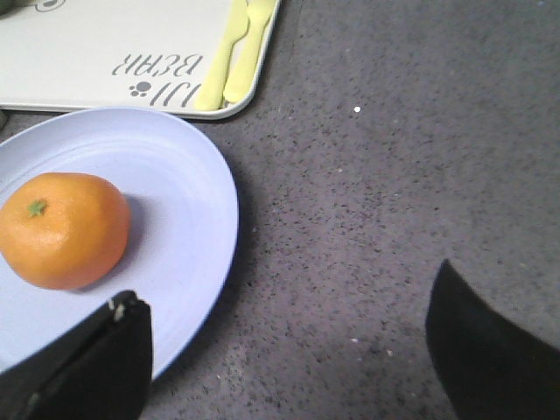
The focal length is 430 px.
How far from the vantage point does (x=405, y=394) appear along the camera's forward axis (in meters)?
0.227

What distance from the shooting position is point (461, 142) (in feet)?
1.012

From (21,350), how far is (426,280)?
0.252 metres

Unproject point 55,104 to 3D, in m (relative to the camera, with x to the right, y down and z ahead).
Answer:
(-0.189, -0.082, 0.372)

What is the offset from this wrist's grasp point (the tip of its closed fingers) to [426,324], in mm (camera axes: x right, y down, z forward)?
(37, 2, 1)

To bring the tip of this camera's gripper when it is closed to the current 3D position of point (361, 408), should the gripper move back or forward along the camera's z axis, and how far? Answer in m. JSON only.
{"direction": "forward", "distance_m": 0.110}

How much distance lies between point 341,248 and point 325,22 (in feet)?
0.778

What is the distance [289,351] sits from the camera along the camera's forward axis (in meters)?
0.247

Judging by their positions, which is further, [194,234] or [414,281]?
[194,234]

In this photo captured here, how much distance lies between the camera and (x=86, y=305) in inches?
11.04

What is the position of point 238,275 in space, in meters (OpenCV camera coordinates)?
(-0.025, 0.048, 0.277)

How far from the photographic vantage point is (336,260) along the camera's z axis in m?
0.272

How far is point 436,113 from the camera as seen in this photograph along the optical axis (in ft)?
1.071

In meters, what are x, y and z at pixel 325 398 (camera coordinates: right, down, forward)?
(0.026, 0.106, 0.231)

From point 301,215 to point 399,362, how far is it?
4.30 inches

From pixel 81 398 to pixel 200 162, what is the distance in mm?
233

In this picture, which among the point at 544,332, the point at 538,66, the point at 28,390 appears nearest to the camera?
the point at 28,390

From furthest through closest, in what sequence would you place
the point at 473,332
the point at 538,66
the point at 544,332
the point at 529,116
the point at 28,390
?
the point at 538,66 > the point at 529,116 > the point at 544,332 > the point at 473,332 > the point at 28,390

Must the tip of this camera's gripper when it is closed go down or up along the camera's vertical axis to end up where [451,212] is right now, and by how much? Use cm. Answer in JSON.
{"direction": "up", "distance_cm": 2.4}

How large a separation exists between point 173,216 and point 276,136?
101 mm

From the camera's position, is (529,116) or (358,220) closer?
(358,220)

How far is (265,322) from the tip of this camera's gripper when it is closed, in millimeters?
147

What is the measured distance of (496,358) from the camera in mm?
83

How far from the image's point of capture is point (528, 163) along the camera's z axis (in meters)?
0.292

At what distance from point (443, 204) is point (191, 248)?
0.168m

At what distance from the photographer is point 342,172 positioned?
0.309 metres

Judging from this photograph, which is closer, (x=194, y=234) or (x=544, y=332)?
(x=544, y=332)
